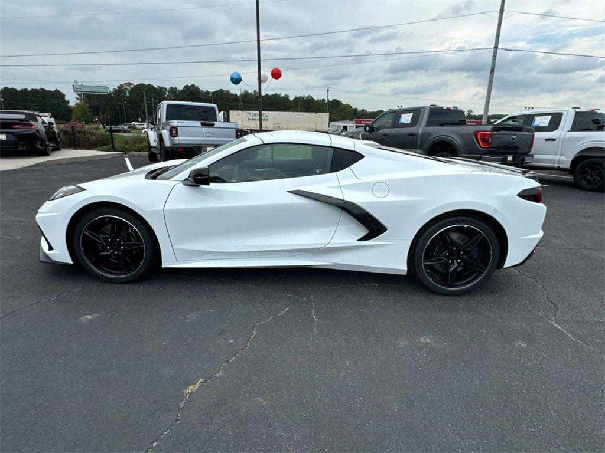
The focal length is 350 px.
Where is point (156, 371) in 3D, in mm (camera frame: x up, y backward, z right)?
(-893, -2176, -893)

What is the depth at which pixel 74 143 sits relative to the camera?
16312mm

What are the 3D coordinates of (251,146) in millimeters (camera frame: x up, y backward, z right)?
(718, -3182, -458)

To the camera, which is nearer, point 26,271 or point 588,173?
point 26,271

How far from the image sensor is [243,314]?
2.84 meters

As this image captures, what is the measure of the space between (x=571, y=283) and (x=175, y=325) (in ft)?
12.2

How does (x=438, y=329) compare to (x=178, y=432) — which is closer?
(x=178, y=432)

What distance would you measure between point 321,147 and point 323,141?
67mm

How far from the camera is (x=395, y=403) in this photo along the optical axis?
77.8 inches

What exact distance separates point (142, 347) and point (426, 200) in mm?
2444

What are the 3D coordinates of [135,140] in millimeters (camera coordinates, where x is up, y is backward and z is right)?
(4665, -19250, -9058)

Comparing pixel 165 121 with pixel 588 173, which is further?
pixel 165 121

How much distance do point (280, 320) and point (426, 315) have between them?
1.18 meters

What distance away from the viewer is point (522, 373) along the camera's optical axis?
2.23 meters

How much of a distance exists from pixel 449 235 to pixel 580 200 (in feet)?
20.8

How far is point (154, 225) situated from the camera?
3.07m

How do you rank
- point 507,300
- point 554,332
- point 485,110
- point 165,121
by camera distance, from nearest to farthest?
point 554,332 < point 507,300 < point 165,121 < point 485,110

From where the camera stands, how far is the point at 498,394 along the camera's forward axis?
206cm

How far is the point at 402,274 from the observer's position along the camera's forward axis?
3.25m

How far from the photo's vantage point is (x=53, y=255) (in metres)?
3.17

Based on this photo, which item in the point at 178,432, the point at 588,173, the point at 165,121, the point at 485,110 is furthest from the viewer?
the point at 485,110

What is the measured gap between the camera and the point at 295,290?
3.25 metres

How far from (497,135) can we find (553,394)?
6254 millimetres
